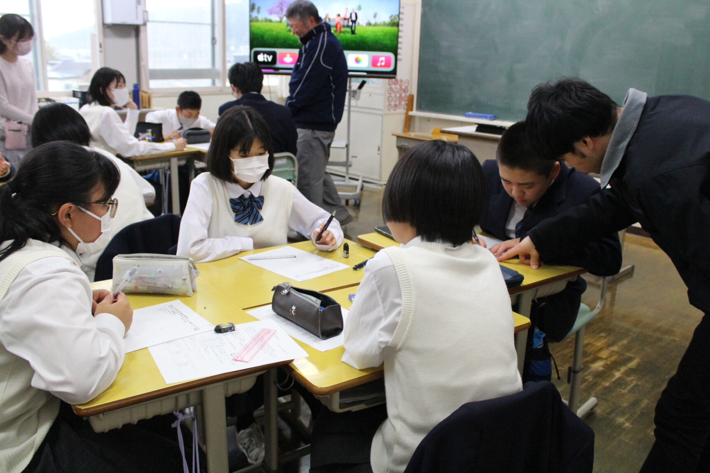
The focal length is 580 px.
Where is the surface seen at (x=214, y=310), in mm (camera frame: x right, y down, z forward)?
(-400, 210, 1648)

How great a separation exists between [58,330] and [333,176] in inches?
231

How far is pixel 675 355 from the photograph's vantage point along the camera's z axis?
120 inches

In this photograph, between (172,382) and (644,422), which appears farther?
(644,422)

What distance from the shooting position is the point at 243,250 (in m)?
2.21

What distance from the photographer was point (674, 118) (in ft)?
4.94

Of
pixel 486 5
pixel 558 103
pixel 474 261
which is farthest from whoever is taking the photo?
pixel 486 5

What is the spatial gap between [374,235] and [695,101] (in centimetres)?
125

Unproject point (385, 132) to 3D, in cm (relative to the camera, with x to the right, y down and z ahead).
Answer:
(34, -115, 634)

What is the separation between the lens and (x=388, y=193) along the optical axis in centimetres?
135

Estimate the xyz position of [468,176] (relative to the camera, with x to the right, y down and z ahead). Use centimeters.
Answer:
(25, -13, 128)

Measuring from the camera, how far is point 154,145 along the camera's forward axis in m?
4.18

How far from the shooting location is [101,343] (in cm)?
125

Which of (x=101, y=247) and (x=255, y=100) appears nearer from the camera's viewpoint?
(x=101, y=247)

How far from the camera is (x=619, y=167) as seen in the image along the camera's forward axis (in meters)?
1.63

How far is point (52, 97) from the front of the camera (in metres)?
5.66

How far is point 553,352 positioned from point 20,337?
2568 mm

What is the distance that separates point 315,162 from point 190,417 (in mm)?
3371

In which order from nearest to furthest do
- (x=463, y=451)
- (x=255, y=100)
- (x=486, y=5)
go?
(x=463, y=451) → (x=255, y=100) → (x=486, y=5)

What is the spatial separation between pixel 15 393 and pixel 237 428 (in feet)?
3.40

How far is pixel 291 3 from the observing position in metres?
5.05

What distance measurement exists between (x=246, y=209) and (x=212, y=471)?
115 cm

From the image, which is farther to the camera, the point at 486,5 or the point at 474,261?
the point at 486,5
